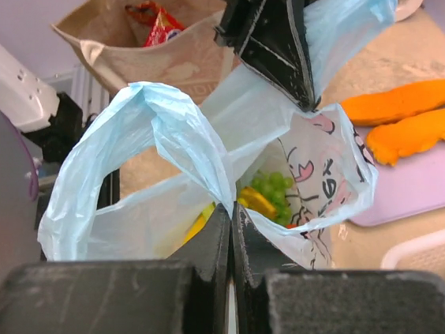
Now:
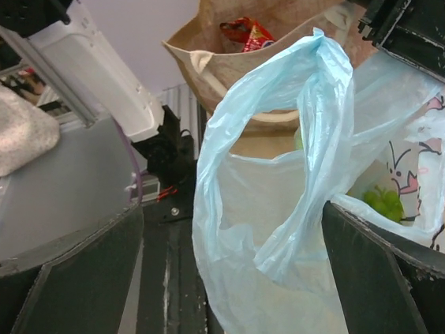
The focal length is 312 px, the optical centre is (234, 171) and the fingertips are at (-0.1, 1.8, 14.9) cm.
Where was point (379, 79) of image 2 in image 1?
[250, 89]
